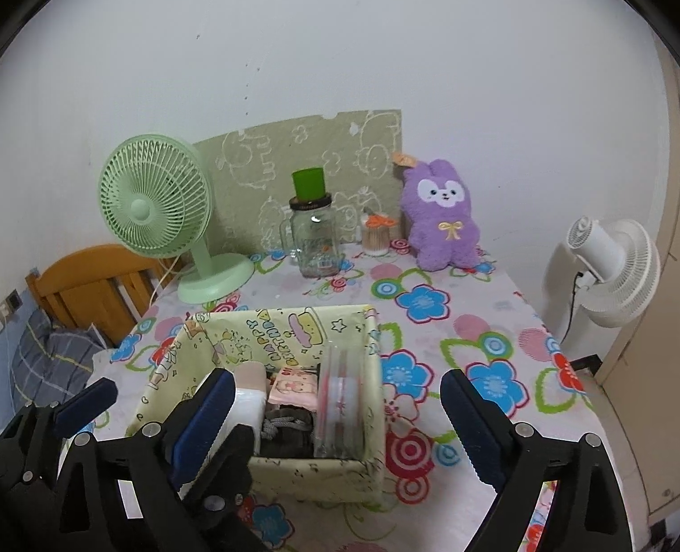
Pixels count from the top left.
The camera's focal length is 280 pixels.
Query: What's the camera depth reading for the pale yellow fabric storage box @ (x=320, y=479)?
Result: 126 millimetres
Query: What's the camera depth reading for the pink packet @ (x=294, y=387)?
Result: 221 millimetres
Query: What's the camera depth reading for the purple plush rabbit @ (x=444, y=218)?
Result: 446 millimetres
Query: What's the camera depth reading for the surface at (x=307, y=130)?
Result: 488 millimetres
Query: What's the camera depth reading for the surface at (x=444, y=184)?
Result: 464 millimetres
